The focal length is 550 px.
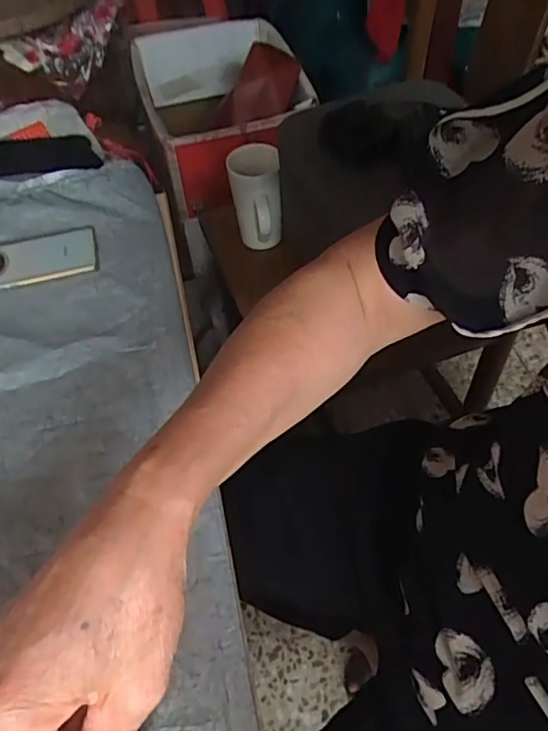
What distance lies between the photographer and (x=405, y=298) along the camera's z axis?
343 millimetres

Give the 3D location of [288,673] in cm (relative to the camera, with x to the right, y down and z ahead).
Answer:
(2.5, 51.4, 92.0)

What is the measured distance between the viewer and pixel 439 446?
479mm

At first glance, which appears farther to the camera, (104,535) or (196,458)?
(196,458)

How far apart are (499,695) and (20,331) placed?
52.4cm

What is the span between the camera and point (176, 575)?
223 millimetres

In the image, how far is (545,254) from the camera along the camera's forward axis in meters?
0.29

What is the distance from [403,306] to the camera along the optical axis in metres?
0.35

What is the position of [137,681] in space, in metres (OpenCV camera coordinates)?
(-0.052, 0.121, 0.210)

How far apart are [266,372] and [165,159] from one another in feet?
3.38

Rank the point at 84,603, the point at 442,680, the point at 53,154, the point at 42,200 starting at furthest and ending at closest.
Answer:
1. the point at 53,154
2. the point at 42,200
3. the point at 442,680
4. the point at 84,603

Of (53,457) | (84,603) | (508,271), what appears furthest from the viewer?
(53,457)

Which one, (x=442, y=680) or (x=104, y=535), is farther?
(x=442, y=680)

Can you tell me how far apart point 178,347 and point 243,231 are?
0.43m

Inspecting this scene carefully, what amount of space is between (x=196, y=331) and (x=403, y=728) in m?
0.97

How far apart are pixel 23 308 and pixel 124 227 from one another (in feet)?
0.53

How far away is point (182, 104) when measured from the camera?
1.70 metres

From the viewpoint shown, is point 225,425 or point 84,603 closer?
point 84,603

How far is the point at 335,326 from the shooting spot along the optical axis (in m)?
0.33

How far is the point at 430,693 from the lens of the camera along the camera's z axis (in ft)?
1.29

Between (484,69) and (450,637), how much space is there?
2.230ft

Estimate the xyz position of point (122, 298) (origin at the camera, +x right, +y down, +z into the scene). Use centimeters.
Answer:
(-16.4, -7.2, 59.6)

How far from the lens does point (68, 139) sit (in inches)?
39.94
